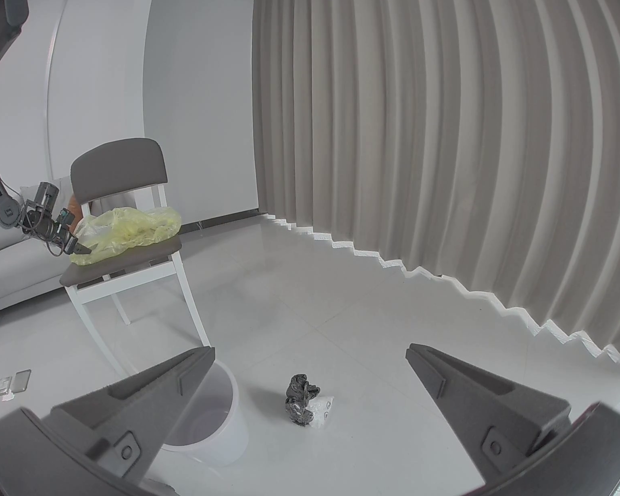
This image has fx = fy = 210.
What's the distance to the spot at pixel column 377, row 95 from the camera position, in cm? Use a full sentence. The spot at pixel column 377, row 95 lies at roughly 102.5 cm from the camera.
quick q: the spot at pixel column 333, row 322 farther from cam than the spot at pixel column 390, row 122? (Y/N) N
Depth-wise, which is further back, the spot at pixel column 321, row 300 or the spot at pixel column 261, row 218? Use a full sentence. Of the spot at pixel column 321, row 300 and the spot at pixel column 261, row 218, the one with the larger depth is the spot at pixel column 261, row 218.
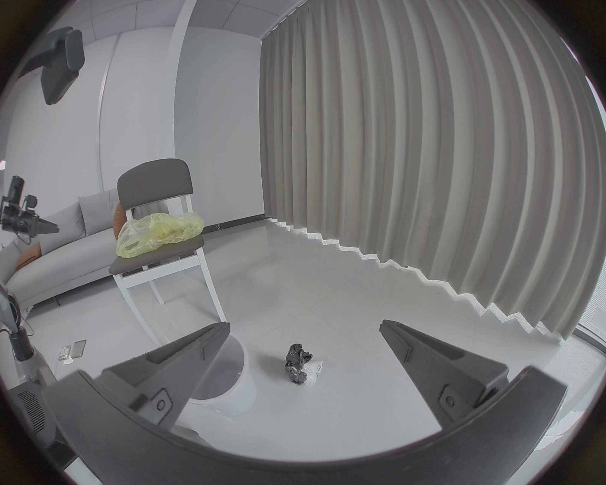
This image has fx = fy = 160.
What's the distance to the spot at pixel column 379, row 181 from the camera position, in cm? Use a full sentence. The spot at pixel column 379, row 181 lies at roughly 103.3 cm from the camera.
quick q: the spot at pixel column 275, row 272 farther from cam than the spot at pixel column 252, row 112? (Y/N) N
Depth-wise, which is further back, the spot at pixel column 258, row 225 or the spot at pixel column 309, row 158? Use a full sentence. Of the spot at pixel column 258, row 225 and the spot at pixel column 309, row 158, the one with the larger depth is the spot at pixel column 258, row 225.
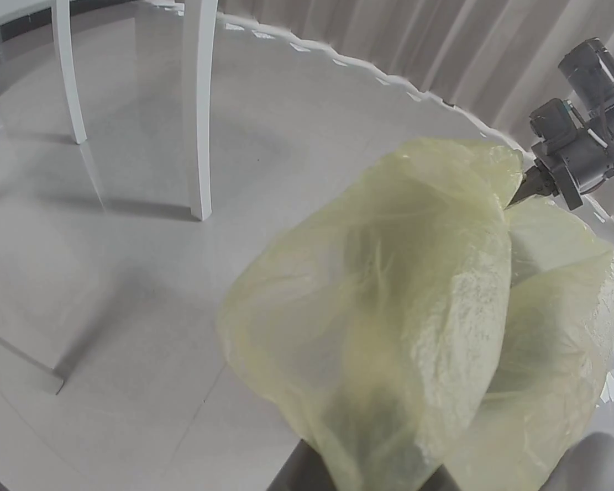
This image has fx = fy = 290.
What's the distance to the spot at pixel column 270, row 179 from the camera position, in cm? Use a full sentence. The spot at pixel column 270, row 179 lies at roughly 57.8 cm from the camera.
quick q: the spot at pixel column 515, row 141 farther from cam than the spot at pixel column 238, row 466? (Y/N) Y
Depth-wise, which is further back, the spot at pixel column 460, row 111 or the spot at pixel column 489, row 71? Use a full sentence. Of the spot at pixel column 460, row 111 and the spot at pixel column 489, row 71, the one with the larger depth is the spot at pixel column 460, row 111.
